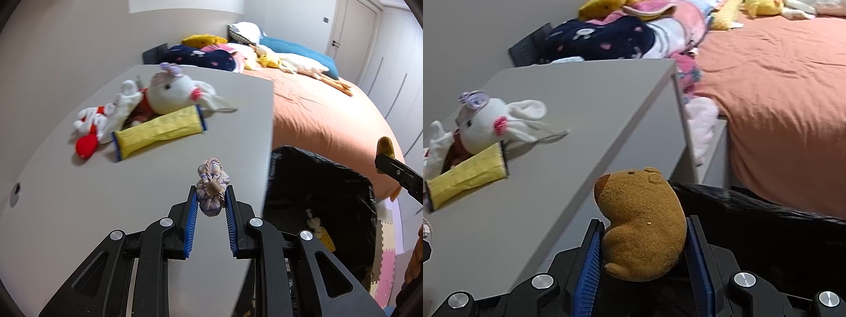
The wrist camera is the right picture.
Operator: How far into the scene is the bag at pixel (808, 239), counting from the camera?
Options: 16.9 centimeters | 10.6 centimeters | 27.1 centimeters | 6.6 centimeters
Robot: 27.1 centimeters
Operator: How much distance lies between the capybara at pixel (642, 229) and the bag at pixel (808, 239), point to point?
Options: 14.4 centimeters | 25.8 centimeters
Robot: 25.8 centimeters
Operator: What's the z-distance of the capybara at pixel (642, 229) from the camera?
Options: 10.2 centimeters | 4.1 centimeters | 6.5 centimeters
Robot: 10.2 centimeters
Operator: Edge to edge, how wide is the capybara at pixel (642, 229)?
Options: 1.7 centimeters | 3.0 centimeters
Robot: 3.0 centimeters
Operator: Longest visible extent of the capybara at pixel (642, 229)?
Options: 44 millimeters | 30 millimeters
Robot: 44 millimeters
